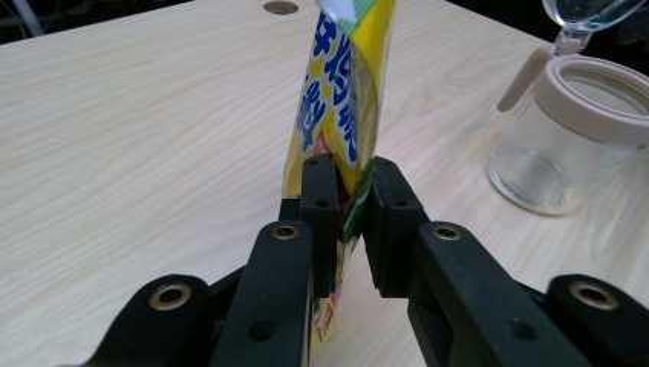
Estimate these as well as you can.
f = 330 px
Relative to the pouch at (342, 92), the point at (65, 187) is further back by 13.0 centimeters.
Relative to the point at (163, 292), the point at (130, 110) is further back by 23.4 centimeters.
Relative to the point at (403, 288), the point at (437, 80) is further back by 29.0 centimeters.
